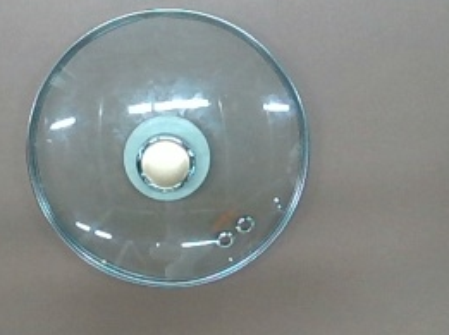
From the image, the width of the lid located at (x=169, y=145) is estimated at 9.3 inches.
